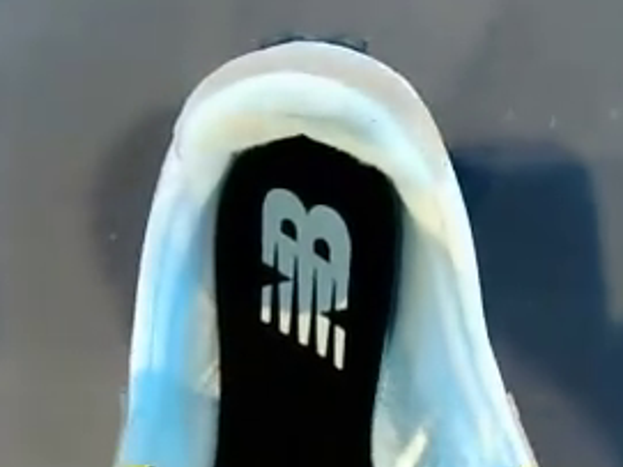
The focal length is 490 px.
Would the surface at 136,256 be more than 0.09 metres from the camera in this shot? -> Yes.
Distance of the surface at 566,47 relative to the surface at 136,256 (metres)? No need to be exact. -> 0.22 metres.
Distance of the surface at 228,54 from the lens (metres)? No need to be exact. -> 0.20 metres.
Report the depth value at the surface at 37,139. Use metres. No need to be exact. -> 0.20 metres.
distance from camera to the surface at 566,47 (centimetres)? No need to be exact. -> 19 centimetres.
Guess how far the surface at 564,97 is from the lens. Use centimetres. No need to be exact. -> 19 centimetres.
